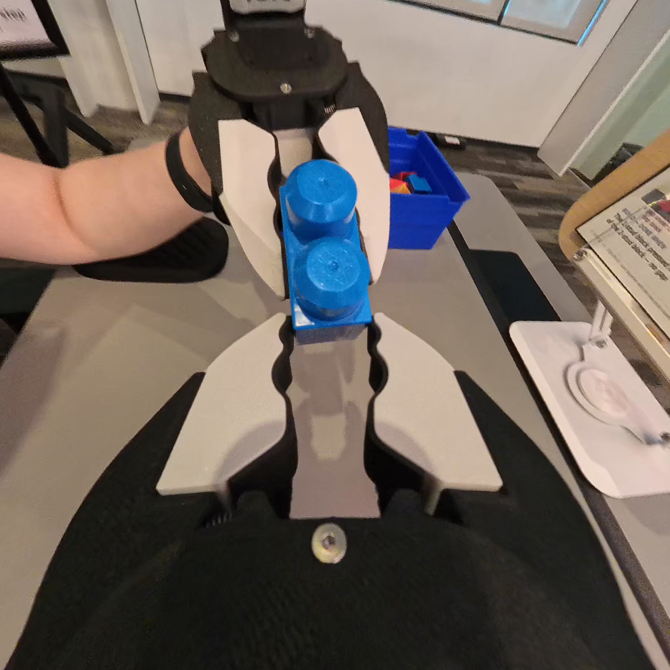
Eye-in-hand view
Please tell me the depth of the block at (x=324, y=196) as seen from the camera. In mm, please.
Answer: The camera is separated from the block at (x=324, y=196) by 106 mm.
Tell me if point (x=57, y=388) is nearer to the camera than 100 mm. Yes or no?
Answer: No
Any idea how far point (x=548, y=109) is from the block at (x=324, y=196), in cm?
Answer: In the real scene, point (x=548, y=109) and the block at (x=324, y=196) are separated by 368.7 cm, point to point.
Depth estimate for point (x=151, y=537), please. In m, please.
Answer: Point (x=151, y=537) lies at roughly 0.054 m from the camera.
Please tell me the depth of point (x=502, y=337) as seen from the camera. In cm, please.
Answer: The distance between the lens and point (x=502, y=337) is 42.4 cm.
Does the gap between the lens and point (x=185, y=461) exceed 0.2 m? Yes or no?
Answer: No
